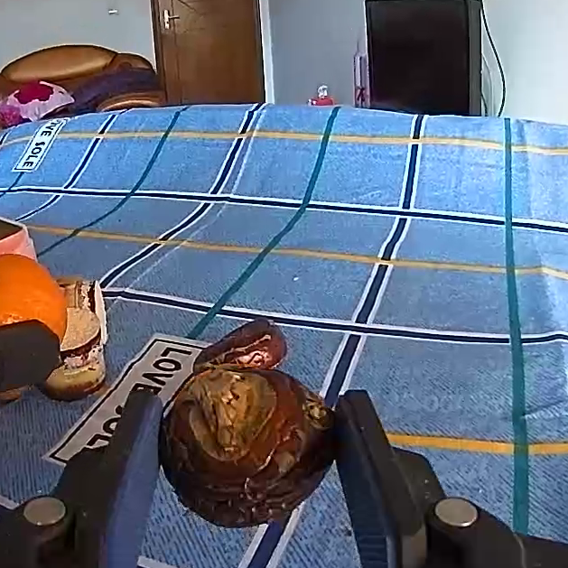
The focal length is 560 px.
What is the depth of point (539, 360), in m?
0.22
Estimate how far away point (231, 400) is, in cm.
11.0
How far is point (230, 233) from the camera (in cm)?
39.1
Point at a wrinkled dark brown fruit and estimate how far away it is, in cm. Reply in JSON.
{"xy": [245, 446], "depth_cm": 10.5}
